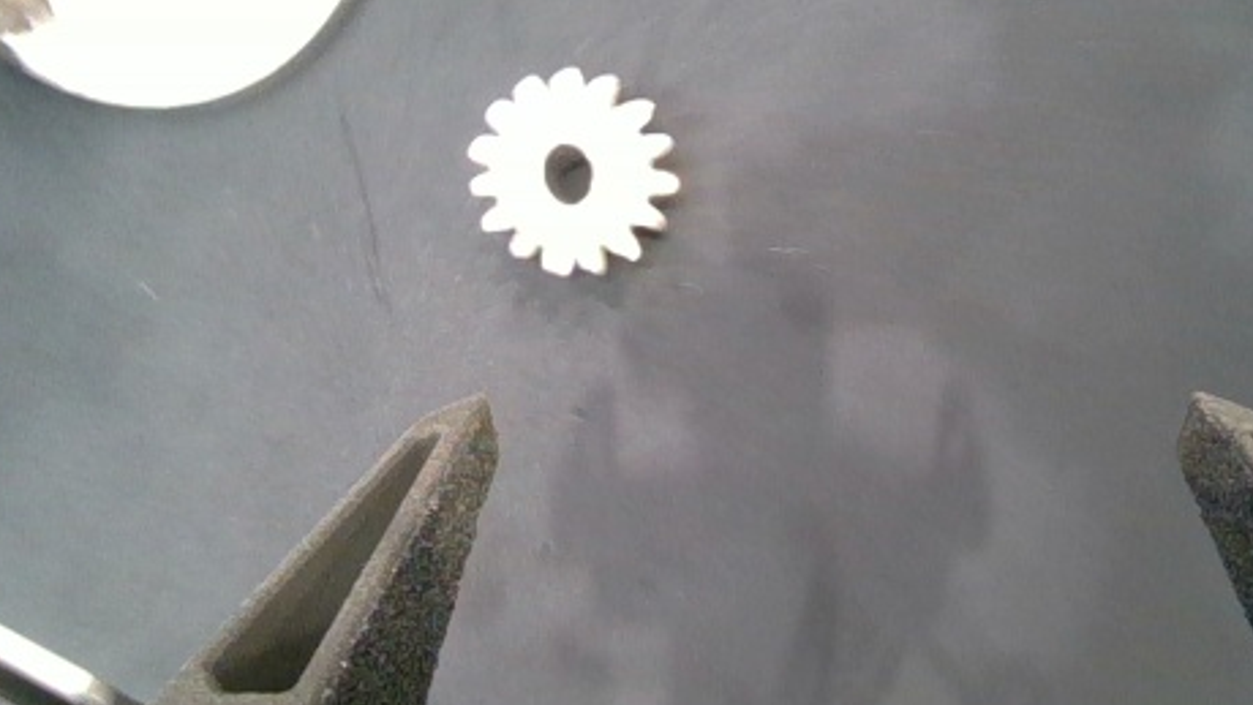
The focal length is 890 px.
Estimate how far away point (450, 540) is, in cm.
10.7
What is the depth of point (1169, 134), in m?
0.25
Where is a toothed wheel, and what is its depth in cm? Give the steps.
Pixel: (570, 178)
Endpoints: (555, 76), (591, 272)
Size in pixels = √((591 - 555)² + (272 - 76)²) = 199 px
Physical size ≈ 5.1 cm
Depth = focal length · physical size / size in pixels = 890 · 5.1 / 199 = 22.8 cm
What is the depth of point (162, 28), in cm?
23.7
